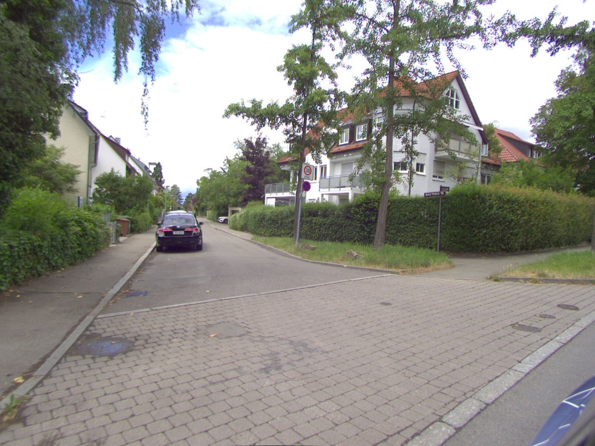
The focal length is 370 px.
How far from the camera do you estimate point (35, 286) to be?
666 cm

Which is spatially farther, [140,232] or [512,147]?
[512,147]

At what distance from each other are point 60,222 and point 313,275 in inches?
244

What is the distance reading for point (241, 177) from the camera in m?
45.5

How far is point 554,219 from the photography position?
57.3ft

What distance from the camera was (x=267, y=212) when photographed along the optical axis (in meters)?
24.0

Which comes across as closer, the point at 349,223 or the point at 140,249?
the point at 140,249

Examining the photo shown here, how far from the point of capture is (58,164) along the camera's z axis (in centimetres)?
2081

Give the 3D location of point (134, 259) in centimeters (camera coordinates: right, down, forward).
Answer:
(-500, 109, 1110)

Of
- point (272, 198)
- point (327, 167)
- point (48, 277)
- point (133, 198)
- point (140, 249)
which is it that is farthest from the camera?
point (272, 198)

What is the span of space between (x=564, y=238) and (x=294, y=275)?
55.4 feet

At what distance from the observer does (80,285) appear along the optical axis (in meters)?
7.09

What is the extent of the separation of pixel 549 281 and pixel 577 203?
13.7 meters

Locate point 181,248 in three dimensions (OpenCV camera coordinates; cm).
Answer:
(-511, 106, 1603)

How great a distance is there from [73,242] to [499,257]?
1458 cm

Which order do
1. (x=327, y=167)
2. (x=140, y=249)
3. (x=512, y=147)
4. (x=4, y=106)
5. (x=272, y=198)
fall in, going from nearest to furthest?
1. (x=4, y=106)
2. (x=140, y=249)
3. (x=327, y=167)
4. (x=272, y=198)
5. (x=512, y=147)

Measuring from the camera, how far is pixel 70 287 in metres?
6.87

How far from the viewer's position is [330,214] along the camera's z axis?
19763 mm

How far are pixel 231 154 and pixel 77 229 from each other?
4827 cm

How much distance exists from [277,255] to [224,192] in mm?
38984

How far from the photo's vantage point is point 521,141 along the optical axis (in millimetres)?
42986

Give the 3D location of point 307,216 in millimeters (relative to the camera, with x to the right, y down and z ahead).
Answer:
(549, -362, 20839)

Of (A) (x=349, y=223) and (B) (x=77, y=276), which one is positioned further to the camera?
(A) (x=349, y=223)
